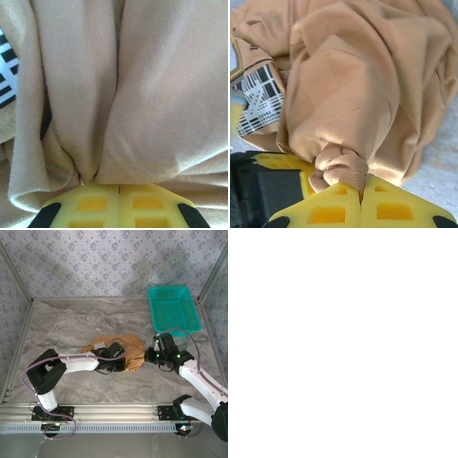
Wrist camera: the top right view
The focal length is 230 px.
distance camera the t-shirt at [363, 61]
15.2 centimeters.
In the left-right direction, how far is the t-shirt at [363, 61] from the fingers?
0.3 centimeters right.
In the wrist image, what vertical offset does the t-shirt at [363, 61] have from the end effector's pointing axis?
3.2 centimeters up.
